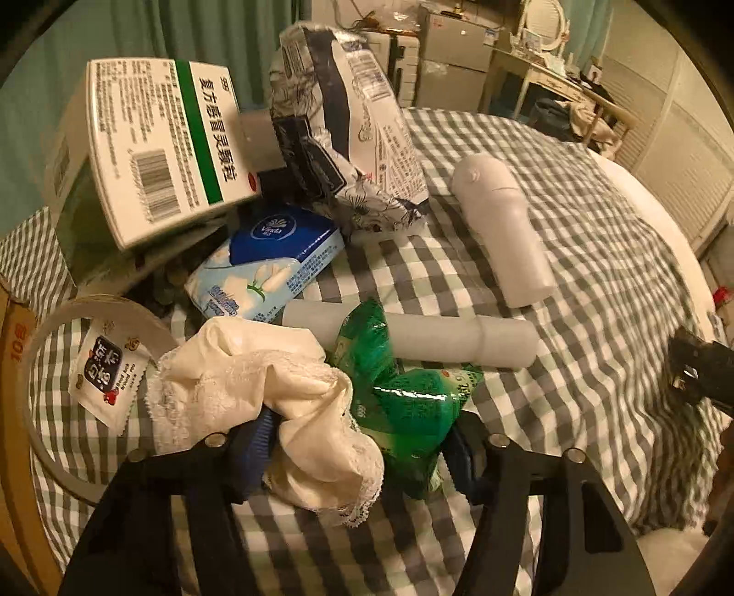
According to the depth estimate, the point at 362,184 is 0.109 metres from the camera.
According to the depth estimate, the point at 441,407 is 0.081 metres from the camera.
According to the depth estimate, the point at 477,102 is 1.133 metres from the camera.
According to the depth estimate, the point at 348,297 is 0.135 metres from the camera.
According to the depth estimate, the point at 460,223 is 0.167 metres from the camera.
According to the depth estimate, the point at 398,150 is 0.124 metres from the camera.
